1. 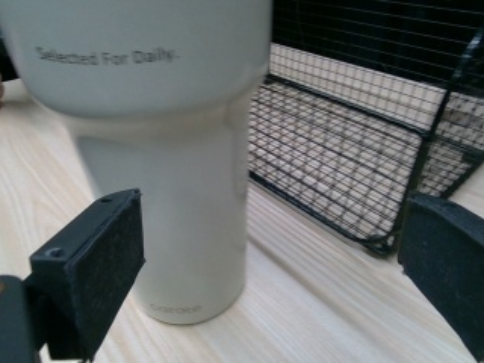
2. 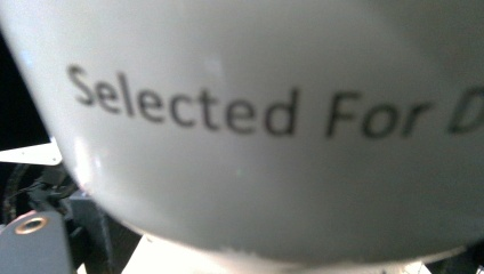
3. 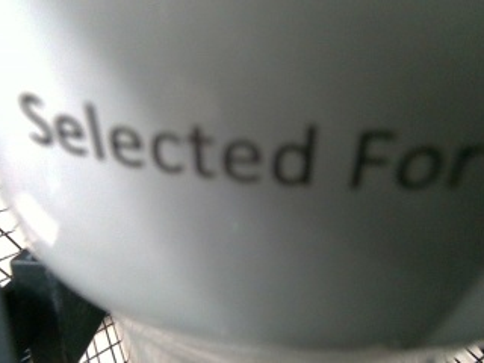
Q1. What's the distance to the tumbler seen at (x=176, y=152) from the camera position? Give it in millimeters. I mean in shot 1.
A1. about 124 mm

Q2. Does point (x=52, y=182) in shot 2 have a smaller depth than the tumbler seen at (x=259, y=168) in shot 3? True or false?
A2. false

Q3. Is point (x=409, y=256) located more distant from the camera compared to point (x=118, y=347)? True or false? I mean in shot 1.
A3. false

